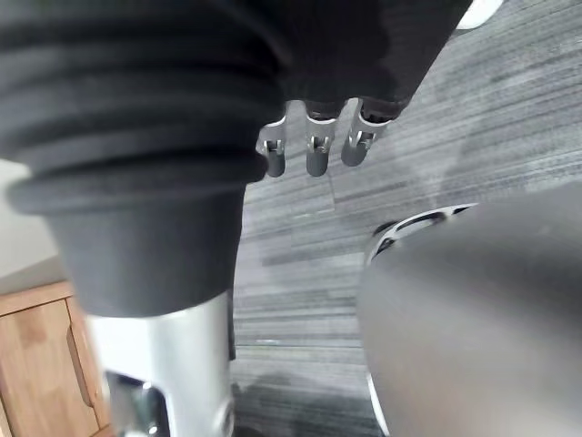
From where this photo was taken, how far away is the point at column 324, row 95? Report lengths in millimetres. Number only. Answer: 95
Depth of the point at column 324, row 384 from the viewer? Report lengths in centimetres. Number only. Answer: 64.9
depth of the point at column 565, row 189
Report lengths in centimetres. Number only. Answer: 15.2
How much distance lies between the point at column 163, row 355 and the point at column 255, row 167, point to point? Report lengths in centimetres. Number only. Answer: 4.5
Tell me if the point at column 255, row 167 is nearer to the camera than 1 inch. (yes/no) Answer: no
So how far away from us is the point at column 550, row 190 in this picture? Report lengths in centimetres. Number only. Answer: 15.6
